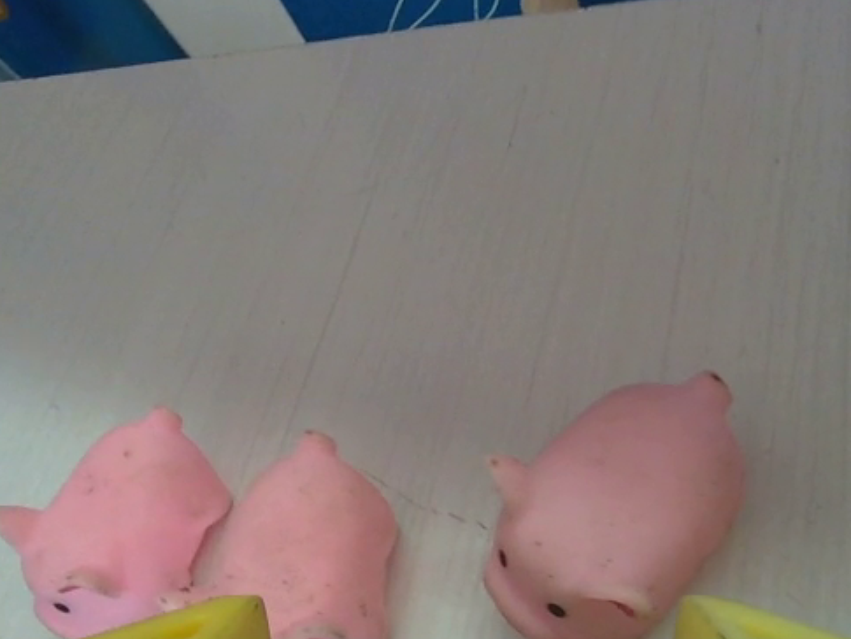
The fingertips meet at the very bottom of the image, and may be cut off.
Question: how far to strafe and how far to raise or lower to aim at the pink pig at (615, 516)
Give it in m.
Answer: right: 0.021 m, then up: 0.009 m

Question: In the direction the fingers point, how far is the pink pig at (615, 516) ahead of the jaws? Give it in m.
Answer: 0.013 m

